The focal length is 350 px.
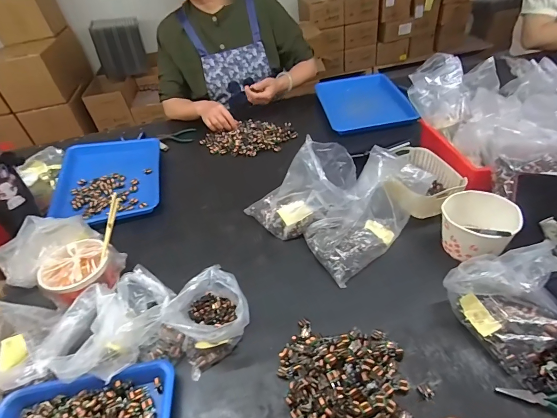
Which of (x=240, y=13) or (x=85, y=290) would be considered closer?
(x=85, y=290)

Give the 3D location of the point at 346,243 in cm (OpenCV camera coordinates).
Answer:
(12.4, 6.3, 63.0)

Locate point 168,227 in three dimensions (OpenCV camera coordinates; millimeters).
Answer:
(-249, 41, 785)

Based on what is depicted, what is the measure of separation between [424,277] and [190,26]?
96.0cm

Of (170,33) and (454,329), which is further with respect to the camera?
(170,33)

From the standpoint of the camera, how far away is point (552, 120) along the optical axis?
0.652m

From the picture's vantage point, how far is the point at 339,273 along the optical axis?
601 mm

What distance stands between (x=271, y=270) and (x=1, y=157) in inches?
22.09

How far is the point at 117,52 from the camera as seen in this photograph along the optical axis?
2174 mm

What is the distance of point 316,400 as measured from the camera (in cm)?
45.1

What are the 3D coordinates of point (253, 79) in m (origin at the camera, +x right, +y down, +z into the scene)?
(-0.079, -0.413, 1.100)

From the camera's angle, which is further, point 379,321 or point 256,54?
point 256,54

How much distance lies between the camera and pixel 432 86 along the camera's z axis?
0.755 metres

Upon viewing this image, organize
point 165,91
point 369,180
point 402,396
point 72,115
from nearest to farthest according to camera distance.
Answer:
1. point 402,396
2. point 369,180
3. point 165,91
4. point 72,115

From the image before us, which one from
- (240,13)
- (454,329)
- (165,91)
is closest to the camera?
(454,329)

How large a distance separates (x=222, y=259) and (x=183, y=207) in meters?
0.205

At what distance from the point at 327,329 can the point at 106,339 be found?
1.067ft

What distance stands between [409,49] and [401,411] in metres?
2.472

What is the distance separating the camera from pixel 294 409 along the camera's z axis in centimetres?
45.6

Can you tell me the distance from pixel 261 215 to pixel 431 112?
1.490ft

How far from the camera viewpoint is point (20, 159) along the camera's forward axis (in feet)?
2.370

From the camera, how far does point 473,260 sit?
479 mm

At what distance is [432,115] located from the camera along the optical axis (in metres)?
0.788
